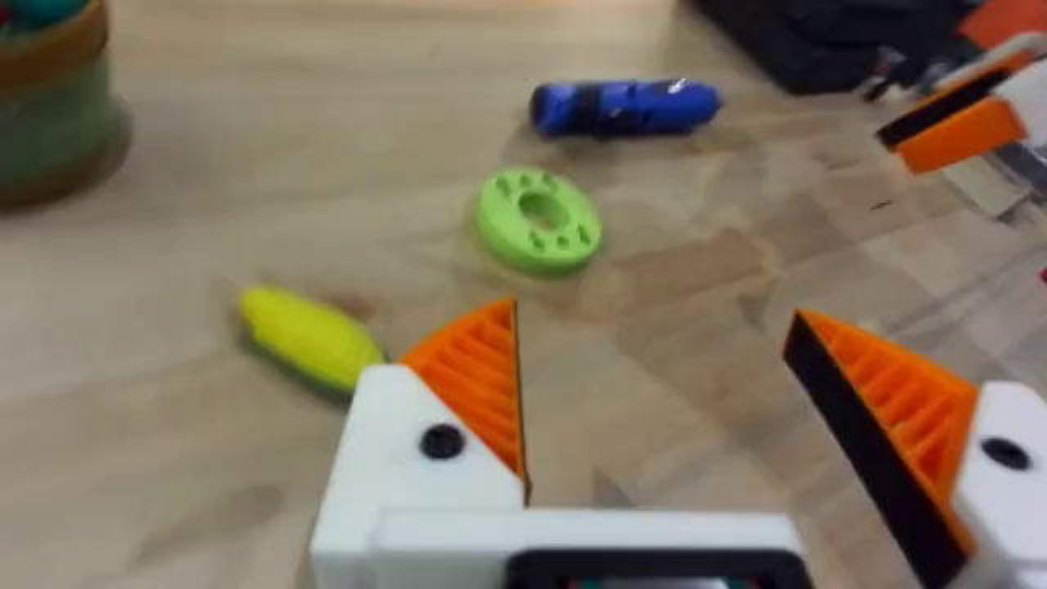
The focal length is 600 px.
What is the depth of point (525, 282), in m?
0.392
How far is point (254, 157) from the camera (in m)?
0.375
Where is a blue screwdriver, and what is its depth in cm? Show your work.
Position in the image: (624, 107)
Opposite edges: (625, 80), (626, 135)
Span in the image = √((626 − 625)² + (135 − 80)²) = 55 px
Physical span ≈ 4.9 cm
Distance = focal length × physical span / span in the image = 600 × 4.9 / 55 = 53.5 cm
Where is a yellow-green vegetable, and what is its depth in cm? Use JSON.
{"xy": [308, 337], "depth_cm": 28.2}
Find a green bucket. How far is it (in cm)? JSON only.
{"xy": [48, 100], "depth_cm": 26.0}
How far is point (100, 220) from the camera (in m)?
0.312
